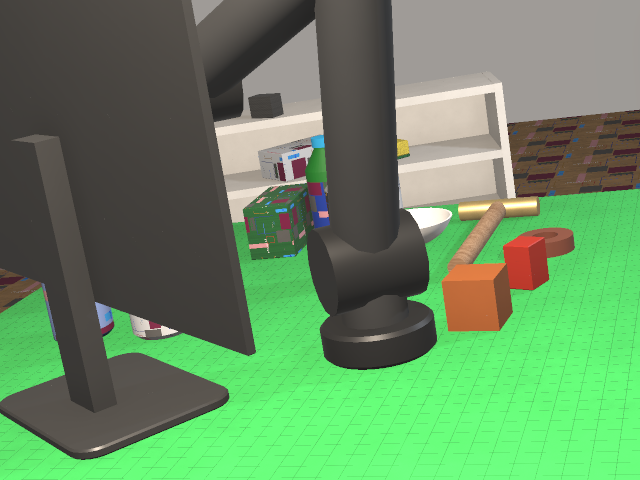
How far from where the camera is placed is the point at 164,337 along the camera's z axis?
4.503 feet

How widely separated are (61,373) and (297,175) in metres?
1.26

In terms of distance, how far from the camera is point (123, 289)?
1.08 meters

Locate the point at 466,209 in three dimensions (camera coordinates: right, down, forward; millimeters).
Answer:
(205, -43, 1659)

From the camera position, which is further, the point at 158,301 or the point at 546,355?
the point at 546,355

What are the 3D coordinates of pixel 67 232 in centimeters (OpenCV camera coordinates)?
(-23.8, -0.7, 111.6)

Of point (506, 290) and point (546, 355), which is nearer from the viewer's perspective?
point (546, 355)

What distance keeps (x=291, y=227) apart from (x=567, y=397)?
661 millimetres

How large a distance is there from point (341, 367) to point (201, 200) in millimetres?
341

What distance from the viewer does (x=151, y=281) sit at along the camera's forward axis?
3.375ft

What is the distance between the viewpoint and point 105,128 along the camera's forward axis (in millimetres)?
1018

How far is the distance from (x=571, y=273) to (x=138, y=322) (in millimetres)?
504

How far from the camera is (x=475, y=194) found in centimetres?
269.5

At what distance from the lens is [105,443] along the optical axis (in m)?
1.08

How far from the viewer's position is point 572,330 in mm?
1191

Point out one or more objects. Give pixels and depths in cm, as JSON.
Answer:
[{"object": "block", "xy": [526, 262], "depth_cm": 132.4}, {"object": "box", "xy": [279, 222], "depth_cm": 162.5}]

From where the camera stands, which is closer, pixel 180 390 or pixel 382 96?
pixel 382 96

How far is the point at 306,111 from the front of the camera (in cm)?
248.2
